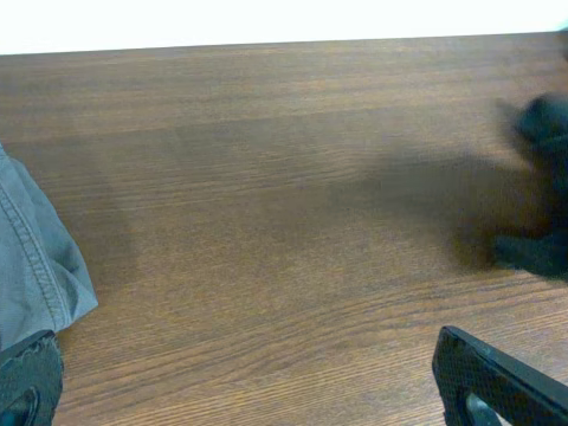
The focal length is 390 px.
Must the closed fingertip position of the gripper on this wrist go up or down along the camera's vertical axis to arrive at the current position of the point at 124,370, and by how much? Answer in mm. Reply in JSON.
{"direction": "down", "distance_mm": 86}

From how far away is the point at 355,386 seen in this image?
0.311 meters

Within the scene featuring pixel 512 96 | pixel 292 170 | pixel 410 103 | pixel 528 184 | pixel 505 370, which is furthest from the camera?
pixel 512 96

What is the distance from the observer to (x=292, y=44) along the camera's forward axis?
55.1 centimetres

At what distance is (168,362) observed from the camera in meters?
0.291

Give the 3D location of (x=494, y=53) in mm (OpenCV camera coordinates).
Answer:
(332, -253, 637)

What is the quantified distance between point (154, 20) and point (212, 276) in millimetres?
337

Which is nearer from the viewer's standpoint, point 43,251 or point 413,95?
point 43,251

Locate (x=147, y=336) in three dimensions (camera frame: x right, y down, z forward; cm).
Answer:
(-10.9, 9.9, 29.8)

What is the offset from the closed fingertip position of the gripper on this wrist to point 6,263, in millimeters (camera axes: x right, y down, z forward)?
(-166, -2, 132)

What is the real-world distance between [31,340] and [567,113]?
636mm

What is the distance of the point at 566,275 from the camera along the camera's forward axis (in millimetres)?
403

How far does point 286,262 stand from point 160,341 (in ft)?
0.430

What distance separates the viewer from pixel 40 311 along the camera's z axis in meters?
0.230

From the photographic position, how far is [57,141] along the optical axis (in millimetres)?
382

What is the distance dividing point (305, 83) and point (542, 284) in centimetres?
34.9

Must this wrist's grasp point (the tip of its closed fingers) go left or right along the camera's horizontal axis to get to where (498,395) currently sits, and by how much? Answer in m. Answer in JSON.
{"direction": "right", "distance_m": 0.050}

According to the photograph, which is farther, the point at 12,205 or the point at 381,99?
the point at 381,99

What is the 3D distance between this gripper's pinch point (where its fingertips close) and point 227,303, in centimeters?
23.9

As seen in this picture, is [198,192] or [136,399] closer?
[136,399]

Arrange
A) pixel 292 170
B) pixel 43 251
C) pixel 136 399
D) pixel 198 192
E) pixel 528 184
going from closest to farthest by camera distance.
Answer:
pixel 43 251 → pixel 136 399 → pixel 198 192 → pixel 292 170 → pixel 528 184

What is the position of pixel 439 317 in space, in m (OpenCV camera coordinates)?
(0.140, 0.095, 0.360)

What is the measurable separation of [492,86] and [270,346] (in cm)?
50.6

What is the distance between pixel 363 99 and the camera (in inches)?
20.14

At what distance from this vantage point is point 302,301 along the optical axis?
1.121ft

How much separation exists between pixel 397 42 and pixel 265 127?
0.295 metres

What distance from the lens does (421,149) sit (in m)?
0.480
